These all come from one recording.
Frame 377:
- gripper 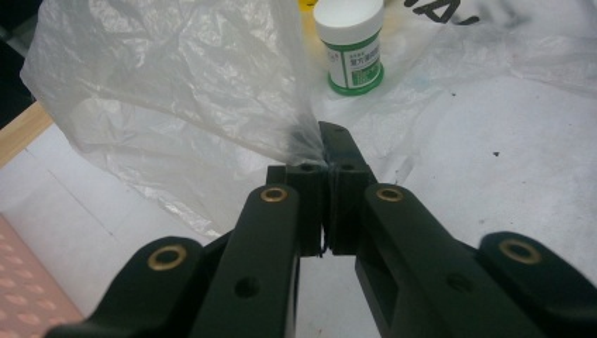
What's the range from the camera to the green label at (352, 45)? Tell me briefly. About 17.5 cm from the camera.
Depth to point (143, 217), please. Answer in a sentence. It's about 19.9 cm away.
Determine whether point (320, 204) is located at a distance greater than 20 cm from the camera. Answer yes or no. no
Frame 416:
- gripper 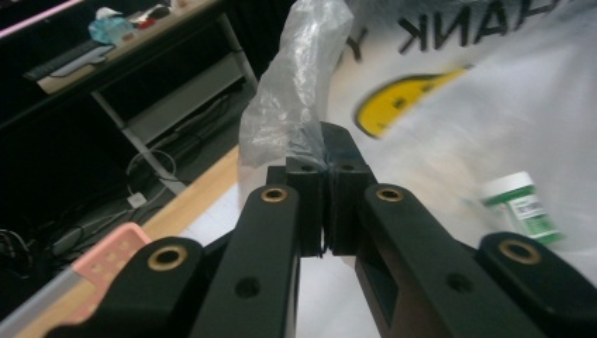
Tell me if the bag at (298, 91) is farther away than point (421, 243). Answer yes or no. yes
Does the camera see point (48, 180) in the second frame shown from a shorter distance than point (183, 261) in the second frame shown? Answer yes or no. no
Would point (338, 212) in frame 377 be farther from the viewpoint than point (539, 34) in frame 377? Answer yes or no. no
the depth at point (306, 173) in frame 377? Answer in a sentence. It's 9.2 cm away.
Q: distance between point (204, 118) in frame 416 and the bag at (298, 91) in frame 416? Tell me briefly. Around 210.4 cm.
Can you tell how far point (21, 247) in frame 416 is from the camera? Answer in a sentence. It's roughly 140.0 cm from the lens.
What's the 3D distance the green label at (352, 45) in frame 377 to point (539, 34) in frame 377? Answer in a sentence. It comes to 13.1 cm.
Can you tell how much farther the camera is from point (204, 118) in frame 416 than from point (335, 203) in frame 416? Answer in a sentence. The gap is 201.1 cm.
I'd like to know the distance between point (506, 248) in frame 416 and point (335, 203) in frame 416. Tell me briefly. approx 4.3 cm
